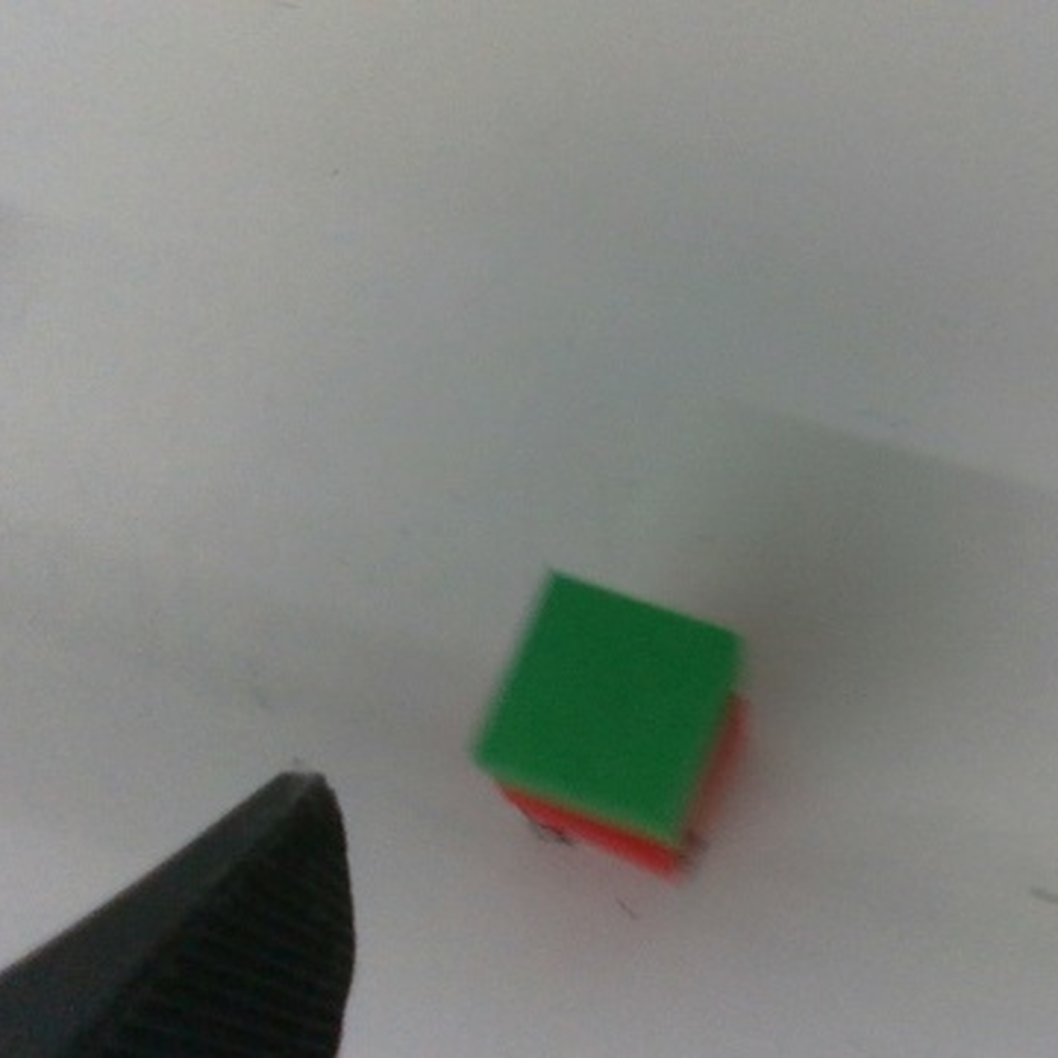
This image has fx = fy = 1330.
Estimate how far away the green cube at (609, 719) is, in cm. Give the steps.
True size: about 5.2 cm
Endpoints: (504, 678), (717, 761)
Size in pixels = sqrt((717 - 504)^2 + (761 - 678)^2) = 229 px
Distance = focal length * true size / size in pixels = 1330 * 5.2 / 229 = 30.2 cm
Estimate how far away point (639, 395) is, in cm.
43.6
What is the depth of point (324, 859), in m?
0.111
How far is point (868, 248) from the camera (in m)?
0.447
